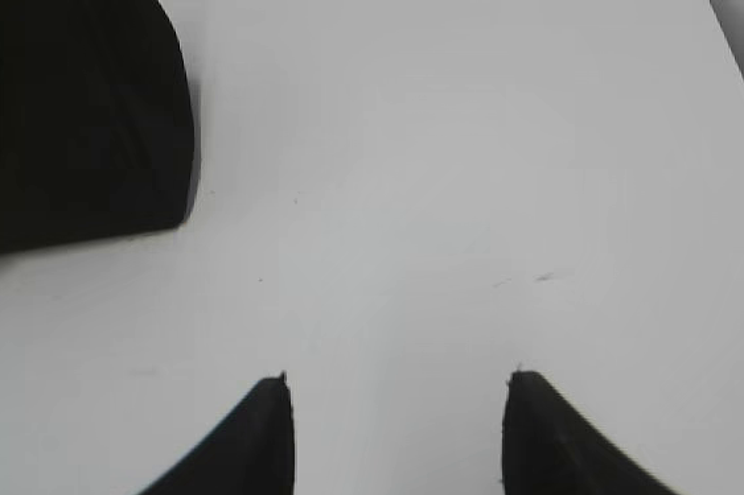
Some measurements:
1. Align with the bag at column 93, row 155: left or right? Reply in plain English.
The bag at column 93, row 155 is positioned to the gripper's left.
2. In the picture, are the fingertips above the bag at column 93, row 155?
No.
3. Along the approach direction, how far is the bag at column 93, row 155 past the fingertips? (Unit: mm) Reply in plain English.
The bag at column 93, row 155 lies ahead of the gripper tips, along the gripper axis, by 274 millimeters.
